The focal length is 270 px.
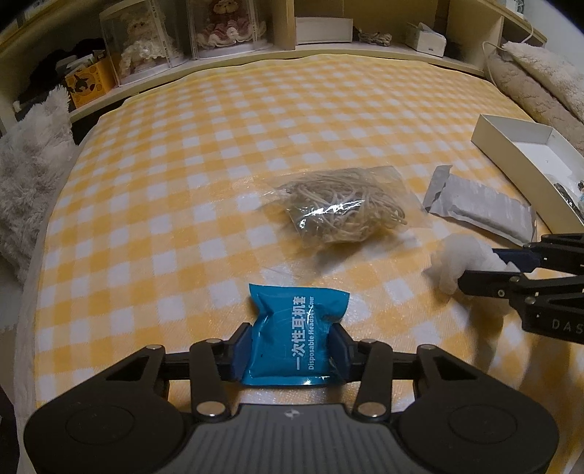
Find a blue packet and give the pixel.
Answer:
(296, 339)

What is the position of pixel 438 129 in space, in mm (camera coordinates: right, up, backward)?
(219, 205, -325)

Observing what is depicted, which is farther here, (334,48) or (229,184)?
(334,48)

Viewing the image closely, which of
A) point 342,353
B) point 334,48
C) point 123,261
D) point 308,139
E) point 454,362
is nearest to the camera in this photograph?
point 454,362

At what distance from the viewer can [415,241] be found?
0.708 feet

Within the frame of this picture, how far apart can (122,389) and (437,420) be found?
0.083 m

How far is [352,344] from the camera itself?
4.34 inches

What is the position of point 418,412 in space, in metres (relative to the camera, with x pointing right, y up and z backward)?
(0.032, -0.036, -0.055)

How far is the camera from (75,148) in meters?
0.368

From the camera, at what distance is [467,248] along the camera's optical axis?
0.540 feet

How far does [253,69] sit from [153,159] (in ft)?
1.015

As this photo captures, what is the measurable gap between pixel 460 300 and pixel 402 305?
0.052 m

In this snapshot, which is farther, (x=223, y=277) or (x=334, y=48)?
(x=334, y=48)

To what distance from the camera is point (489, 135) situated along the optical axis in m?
0.281

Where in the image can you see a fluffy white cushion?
[26,175]

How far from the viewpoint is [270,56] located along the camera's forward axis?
0.442 metres

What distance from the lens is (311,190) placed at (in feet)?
0.631

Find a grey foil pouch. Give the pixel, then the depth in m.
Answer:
(482, 208), 0.223 m

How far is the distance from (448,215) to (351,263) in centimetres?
12.2

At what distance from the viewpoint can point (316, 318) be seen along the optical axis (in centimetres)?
14.7

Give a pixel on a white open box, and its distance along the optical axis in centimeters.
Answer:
(511, 146), 24.8 centimeters
